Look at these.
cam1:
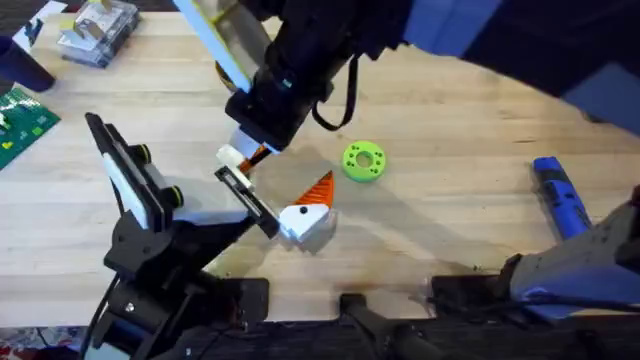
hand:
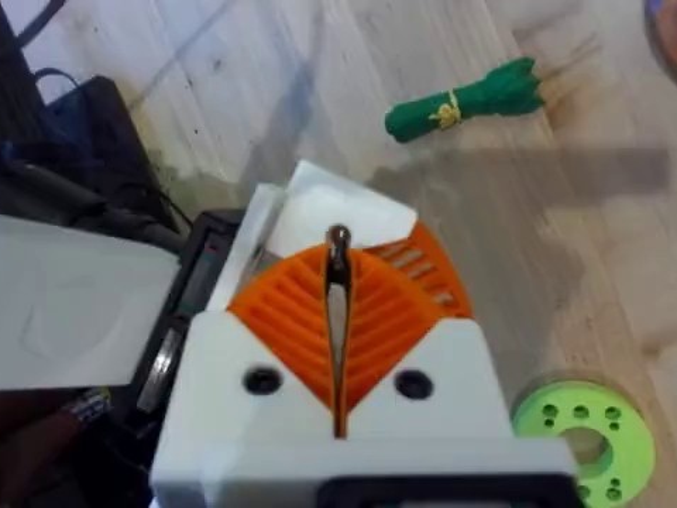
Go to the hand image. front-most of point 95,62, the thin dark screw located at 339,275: the thin dark screw located at 339,275
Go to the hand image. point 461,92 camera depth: 12.6 inches
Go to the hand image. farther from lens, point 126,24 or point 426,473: point 126,24
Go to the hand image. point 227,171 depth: 15.8 inches
